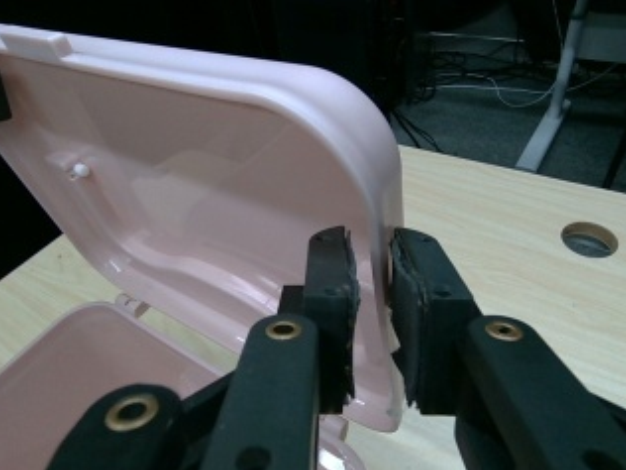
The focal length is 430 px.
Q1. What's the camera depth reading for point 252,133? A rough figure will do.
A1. 152 mm.

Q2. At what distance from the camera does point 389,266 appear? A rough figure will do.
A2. 110 mm.

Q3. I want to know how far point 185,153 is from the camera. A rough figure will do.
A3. 186 mm.

